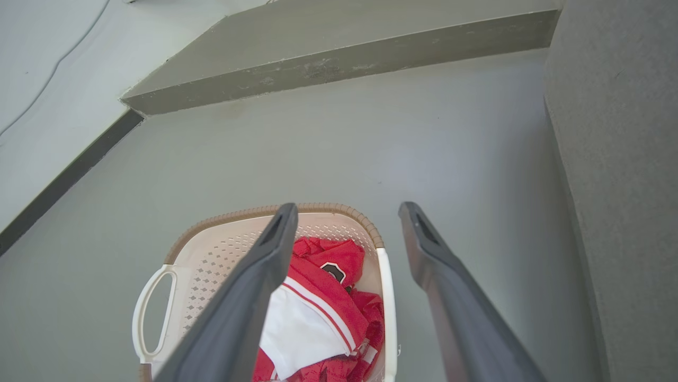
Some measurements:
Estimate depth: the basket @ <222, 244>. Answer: About 356 mm.
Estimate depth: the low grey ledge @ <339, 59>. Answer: About 509 mm.
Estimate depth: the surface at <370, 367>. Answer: About 306 mm.
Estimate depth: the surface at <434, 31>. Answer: About 438 mm.
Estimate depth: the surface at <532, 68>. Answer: About 428 mm.
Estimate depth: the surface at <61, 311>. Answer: About 535 mm.
